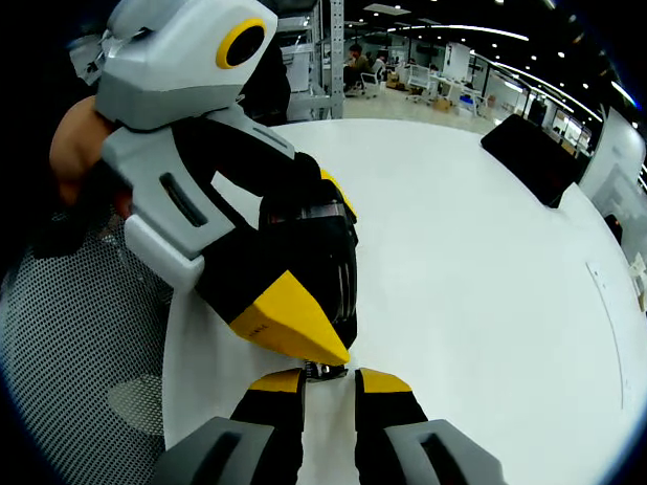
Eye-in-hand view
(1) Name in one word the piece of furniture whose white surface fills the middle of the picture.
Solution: Table
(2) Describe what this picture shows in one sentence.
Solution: A grey, black and yellow gripper device reaches over a white table toward a small dark object between two yellow-tipped fingers, with an office in the background.
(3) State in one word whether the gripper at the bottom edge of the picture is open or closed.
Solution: Open
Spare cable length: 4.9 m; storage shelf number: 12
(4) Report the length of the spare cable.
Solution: The spare cable is 4.9 m long.
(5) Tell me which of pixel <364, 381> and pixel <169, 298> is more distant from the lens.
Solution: pixel <169, 298>
